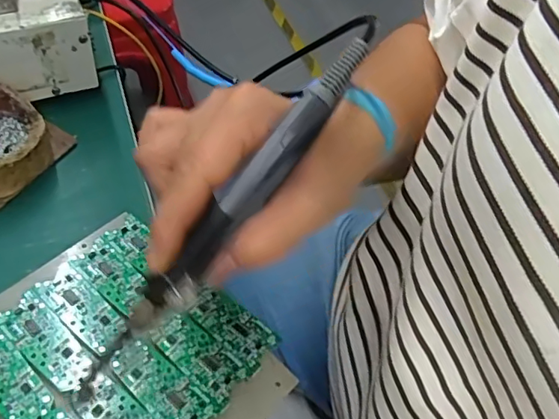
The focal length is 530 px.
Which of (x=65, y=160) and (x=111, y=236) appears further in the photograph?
(x=65, y=160)

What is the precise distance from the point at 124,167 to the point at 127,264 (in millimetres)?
90

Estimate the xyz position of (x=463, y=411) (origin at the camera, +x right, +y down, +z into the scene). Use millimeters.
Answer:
(85, 94, 268)

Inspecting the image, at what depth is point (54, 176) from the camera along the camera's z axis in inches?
14.26

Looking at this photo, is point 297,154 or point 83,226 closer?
point 297,154

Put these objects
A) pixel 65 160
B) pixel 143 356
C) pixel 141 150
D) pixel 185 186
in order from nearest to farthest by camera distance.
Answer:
pixel 185 186
pixel 141 150
pixel 143 356
pixel 65 160

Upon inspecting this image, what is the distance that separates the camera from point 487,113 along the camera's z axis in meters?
0.250

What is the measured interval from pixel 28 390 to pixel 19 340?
29mm

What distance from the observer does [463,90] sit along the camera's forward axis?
30.8 cm

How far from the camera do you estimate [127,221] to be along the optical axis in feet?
1.113

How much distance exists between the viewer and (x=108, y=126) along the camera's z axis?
0.401 meters

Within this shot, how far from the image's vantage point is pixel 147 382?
0.282 meters

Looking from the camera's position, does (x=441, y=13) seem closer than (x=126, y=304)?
No

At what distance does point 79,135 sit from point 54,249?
0.332 ft

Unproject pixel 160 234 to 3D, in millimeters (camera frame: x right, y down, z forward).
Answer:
(-51, 10, 223)

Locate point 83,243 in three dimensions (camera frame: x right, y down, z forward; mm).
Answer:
(-126, 22, 332)

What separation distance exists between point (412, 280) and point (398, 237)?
0.043m

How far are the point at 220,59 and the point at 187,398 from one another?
1748mm

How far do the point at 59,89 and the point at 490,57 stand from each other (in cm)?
30.3

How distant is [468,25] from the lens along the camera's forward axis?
1.050ft

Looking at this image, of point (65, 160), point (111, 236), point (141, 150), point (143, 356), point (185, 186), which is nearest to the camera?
point (185, 186)

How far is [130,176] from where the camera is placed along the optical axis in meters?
0.374

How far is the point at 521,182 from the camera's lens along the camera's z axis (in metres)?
0.230
